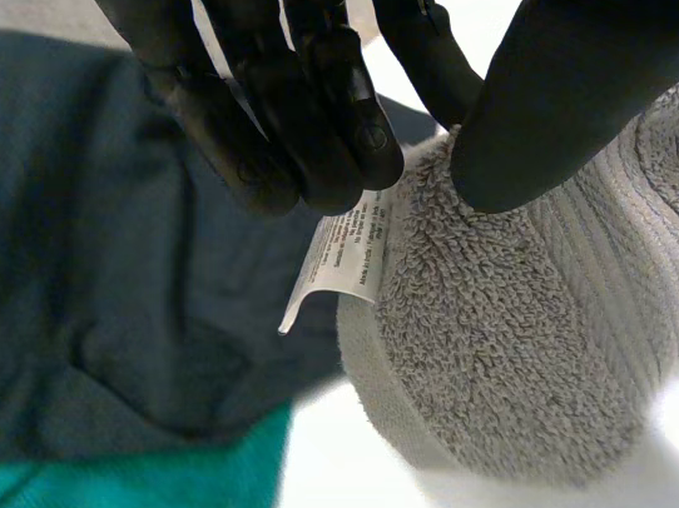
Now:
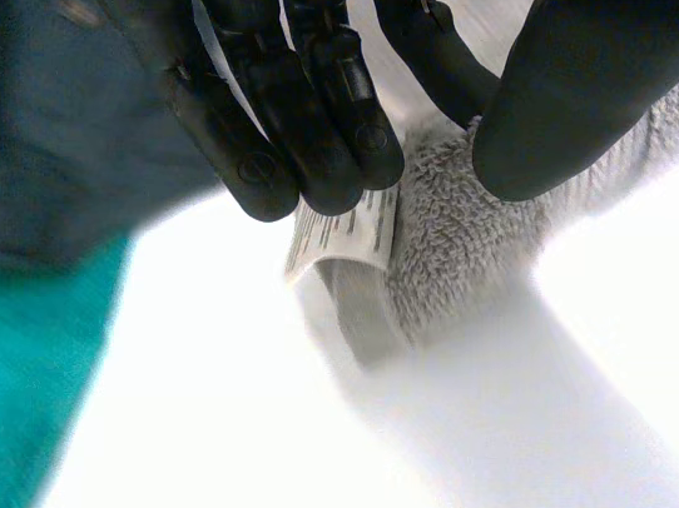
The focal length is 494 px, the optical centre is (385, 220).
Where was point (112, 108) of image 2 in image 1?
[278, 281]
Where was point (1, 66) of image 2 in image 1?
[185, 249]
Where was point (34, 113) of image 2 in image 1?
[209, 291]
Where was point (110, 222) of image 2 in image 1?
[273, 397]
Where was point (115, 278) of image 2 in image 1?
[278, 462]
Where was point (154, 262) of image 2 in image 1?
[318, 445]
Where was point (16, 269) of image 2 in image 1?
[183, 448]
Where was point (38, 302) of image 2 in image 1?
[200, 483]
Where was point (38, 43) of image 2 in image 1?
[215, 223]
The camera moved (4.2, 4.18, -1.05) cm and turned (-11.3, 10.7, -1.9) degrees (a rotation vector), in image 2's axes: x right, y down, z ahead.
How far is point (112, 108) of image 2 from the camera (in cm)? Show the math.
In image 1: (278, 281)
Lens distortion: small
Corrected for the turn = (278, 281) rotated by (11.3, -10.7, 1.9) degrees = (176, 178)
Shift in y = 178 − 108 = 70 px
Pixels from centre = 178 − 220 = -42 px
Depth = (focal length × move down − pixels from centre × move ahead) ÷ shift = (494 × 4.18 − (-42) × (-1.05)) ÷ 70 = (2064.92 − 44.1) ÷ 70 = 2020.82 ÷ 70 = 28.9 cm
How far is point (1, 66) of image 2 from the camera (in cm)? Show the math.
In image 1: (185, 249)
Lens distortion: small
Corrected for the turn = (185, 249) rotated by (11.3, -10.7, 1.9) degrees = (65, 140)
Shift in y = 140 − 66 = 74 px
Pixels from centre = 140 − 220 = -80 px
Depth = (focal length × move down − pixels from centre × move ahead) ÷ shift = (494 × 4.18 − (-80) × (-1.05)) ÷ 74 = (2064.92 − 84) ÷ 74 = 1980.92 ÷ 74 = 26.8 cm
